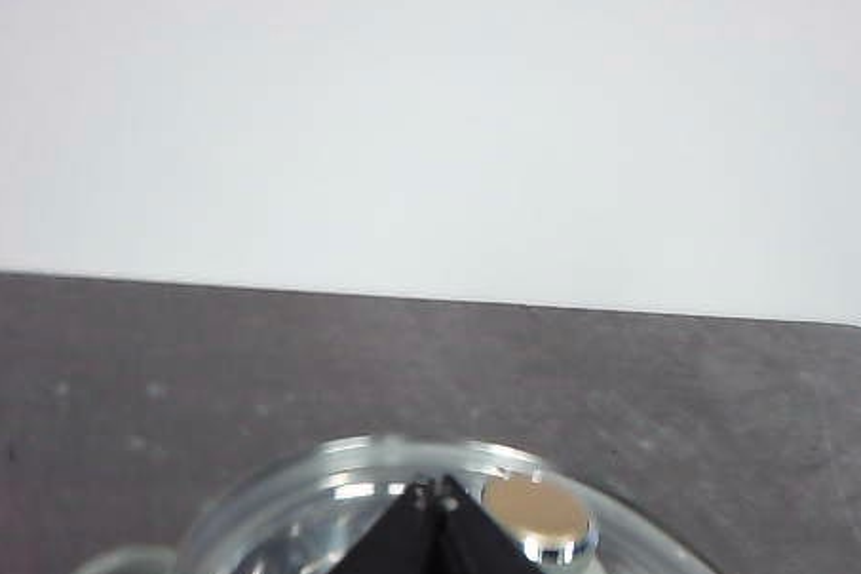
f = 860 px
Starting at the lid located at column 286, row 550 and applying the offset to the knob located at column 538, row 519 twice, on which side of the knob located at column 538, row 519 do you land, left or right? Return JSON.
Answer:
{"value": "right"}
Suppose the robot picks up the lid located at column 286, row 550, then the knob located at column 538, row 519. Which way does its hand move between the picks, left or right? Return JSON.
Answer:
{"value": "right"}
